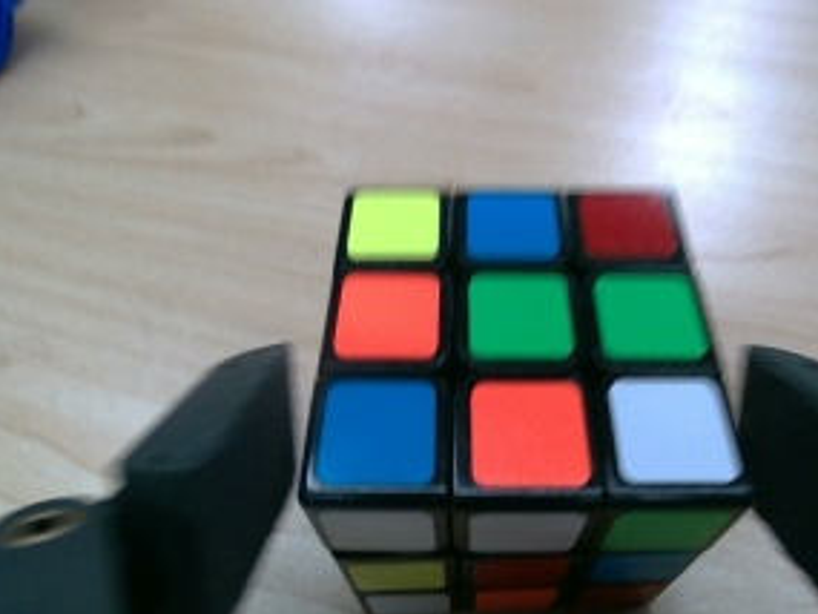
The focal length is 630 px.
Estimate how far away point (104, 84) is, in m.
0.226
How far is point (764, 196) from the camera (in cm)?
18.9
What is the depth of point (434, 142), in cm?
20.5
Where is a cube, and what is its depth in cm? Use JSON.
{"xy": [523, 388], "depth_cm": 7.3}
